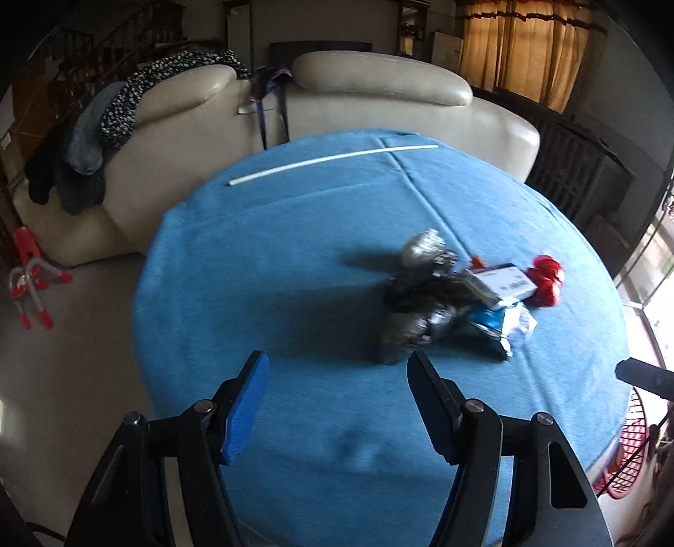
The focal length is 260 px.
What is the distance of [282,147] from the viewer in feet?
1.764

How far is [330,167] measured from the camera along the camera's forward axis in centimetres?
46.1

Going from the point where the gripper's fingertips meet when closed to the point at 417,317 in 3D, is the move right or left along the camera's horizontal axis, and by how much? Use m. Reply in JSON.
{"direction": "right", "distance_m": 0.061}

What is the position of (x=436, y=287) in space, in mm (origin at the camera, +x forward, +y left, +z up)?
(209, -85, 2)

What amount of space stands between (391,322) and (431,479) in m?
0.130

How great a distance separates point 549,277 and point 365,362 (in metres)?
0.258

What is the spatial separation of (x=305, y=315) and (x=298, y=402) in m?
0.084

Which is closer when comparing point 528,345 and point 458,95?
point 528,345

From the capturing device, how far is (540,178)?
147.9 cm

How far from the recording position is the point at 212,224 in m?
0.335

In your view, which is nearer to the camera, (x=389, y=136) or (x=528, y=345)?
(x=528, y=345)

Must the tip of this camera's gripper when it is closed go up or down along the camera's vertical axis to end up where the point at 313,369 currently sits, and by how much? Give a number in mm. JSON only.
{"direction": "down", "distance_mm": 33}

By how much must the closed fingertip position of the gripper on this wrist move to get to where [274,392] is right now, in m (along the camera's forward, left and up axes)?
(0.063, 0.049, -0.049)

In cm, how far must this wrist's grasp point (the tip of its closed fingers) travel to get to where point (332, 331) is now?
10.3

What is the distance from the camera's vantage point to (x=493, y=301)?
0.191m

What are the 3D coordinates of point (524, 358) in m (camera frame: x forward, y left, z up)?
(0.214, -0.201, -0.074)

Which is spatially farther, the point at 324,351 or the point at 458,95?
the point at 458,95

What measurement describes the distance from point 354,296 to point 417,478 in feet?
0.590

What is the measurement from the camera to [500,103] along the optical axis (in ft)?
5.458

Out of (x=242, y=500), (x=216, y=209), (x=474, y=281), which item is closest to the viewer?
(x=242, y=500)

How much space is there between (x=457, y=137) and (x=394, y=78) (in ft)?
0.903

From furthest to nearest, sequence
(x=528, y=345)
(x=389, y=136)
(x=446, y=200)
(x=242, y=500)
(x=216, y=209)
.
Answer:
(x=389, y=136) > (x=446, y=200) > (x=216, y=209) > (x=528, y=345) > (x=242, y=500)

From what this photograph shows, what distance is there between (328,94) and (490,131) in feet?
1.683

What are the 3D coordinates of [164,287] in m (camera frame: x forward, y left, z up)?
(0.257, 0.202, 0.002)

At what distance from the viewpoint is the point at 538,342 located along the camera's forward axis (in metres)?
0.227

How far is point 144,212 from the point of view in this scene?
0.737m

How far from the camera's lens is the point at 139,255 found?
1.109 meters
